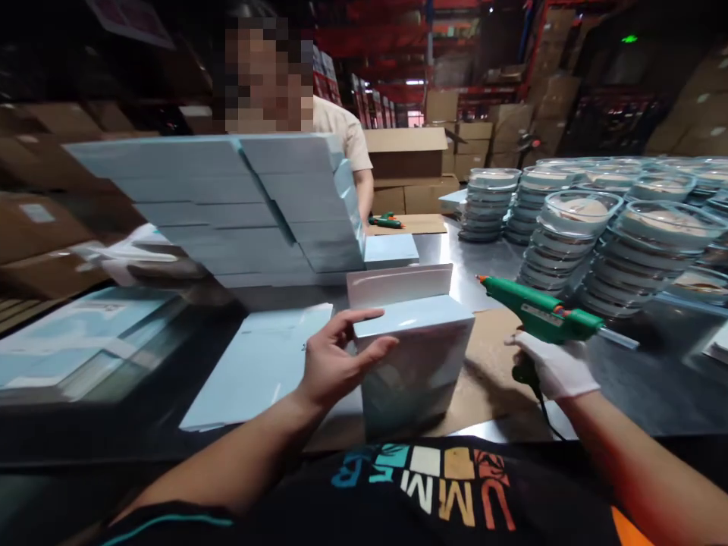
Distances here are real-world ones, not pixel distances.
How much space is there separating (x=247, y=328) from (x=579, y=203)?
80.8 centimetres

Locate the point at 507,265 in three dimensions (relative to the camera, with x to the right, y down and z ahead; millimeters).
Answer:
(501, -37, 765)

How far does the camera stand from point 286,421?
25.3cm

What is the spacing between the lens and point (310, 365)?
0.260 meters

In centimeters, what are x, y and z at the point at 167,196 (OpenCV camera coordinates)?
(-37.1, -19.8, 57.1)

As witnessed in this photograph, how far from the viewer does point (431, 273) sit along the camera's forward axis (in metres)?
0.289

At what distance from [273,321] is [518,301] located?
0.550 meters

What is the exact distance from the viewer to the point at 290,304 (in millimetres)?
918

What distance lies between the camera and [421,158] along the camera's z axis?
6.384ft

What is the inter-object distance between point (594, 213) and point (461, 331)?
0.408 meters

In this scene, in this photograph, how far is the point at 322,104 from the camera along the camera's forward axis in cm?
82.4

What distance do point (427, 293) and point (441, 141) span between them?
2.031 m

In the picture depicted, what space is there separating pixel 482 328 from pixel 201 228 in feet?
2.242

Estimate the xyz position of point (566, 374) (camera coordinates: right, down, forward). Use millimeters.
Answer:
(227, 153, 228)

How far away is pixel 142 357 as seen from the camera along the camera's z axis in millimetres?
655

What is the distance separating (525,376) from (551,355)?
7.2 cm

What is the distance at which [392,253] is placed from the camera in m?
0.645

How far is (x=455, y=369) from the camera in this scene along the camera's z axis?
0.973ft
